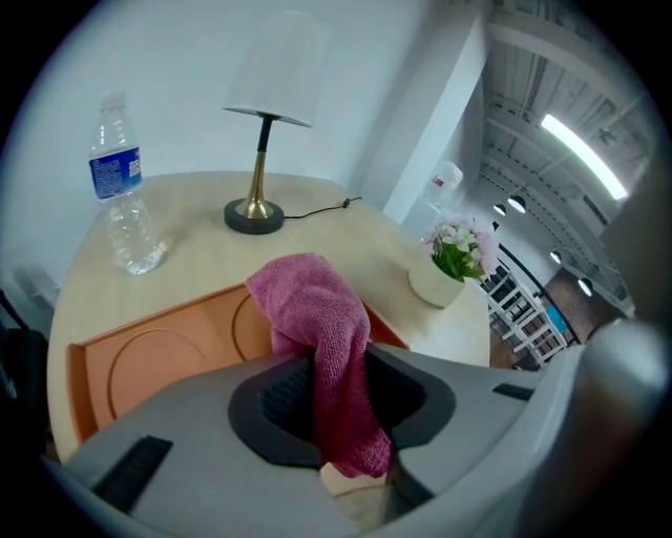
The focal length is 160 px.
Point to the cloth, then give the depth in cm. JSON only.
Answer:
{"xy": [327, 348], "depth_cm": 8.2}

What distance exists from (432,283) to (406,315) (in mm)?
98

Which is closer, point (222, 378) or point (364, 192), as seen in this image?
point (222, 378)

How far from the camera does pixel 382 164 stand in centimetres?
95.7

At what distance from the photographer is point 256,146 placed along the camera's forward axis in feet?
1.700

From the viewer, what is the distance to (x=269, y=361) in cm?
7.1

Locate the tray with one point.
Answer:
(159, 352)

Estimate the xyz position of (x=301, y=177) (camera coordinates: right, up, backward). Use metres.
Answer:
(-0.176, 0.446, -0.723)

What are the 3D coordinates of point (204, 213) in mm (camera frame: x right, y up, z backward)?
(-291, 114, -278)

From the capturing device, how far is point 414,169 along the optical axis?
96.2 centimetres

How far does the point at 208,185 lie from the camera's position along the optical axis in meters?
0.372

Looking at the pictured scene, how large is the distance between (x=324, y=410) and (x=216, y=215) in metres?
0.386

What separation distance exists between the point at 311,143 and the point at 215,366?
887 mm

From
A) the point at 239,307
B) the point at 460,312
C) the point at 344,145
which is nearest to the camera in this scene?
the point at 239,307

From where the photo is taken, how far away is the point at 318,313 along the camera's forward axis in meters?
0.093

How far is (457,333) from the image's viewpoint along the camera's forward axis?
28.3cm

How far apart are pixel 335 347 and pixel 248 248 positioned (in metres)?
0.248

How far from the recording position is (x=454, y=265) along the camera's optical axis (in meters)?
0.270

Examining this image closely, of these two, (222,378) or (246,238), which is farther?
(246,238)
